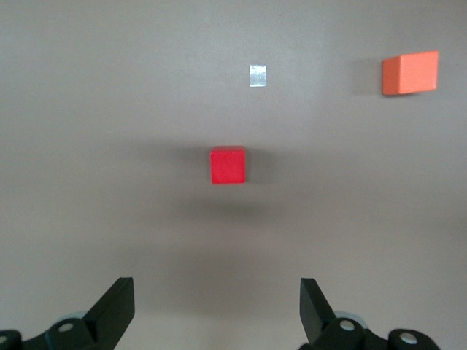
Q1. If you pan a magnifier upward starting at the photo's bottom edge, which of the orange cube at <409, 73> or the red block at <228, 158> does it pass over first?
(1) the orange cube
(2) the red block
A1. 2

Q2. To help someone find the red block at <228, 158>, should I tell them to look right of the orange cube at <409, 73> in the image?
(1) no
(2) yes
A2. 1

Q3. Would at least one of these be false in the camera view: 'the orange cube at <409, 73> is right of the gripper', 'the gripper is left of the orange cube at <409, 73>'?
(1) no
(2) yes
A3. 1

